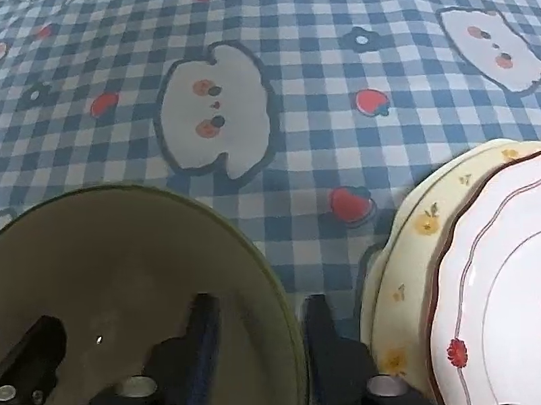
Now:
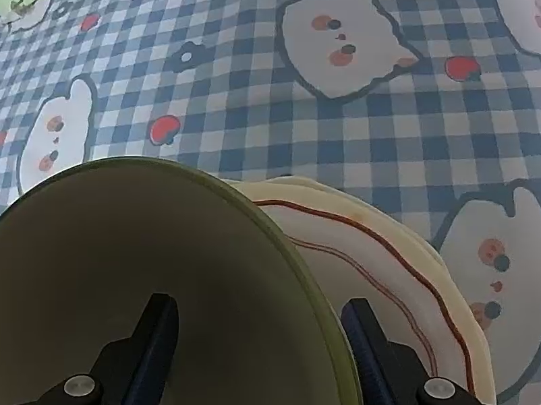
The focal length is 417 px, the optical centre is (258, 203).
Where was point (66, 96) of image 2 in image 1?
[209, 61]
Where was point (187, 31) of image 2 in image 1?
[350, 17]
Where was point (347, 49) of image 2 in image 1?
[505, 56]
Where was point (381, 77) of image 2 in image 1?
[537, 81]
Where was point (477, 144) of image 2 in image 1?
out of view
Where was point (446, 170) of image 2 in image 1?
out of view
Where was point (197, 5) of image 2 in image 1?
out of view
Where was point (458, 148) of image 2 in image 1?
out of view
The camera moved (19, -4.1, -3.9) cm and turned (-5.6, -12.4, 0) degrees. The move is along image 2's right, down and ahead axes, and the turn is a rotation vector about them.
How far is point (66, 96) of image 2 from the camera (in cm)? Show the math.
In image 1: (209, 61)
Lens distortion: too large to triangulate
Depth ≈ 31.7 cm
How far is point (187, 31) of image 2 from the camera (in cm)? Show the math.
In image 1: (350, 17)
Lens distortion: too large to triangulate
Depth ≈ 30.2 cm
